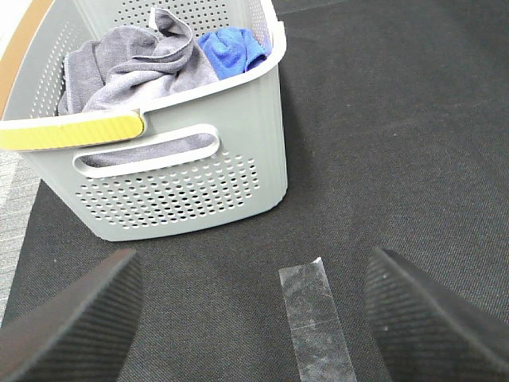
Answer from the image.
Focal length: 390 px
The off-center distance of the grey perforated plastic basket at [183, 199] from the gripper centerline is 6.5 cm left.
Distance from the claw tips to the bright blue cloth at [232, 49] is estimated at 43.2 cm.
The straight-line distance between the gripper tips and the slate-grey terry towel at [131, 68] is 42.4 cm.
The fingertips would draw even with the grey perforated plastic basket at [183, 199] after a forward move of 25.1 cm.
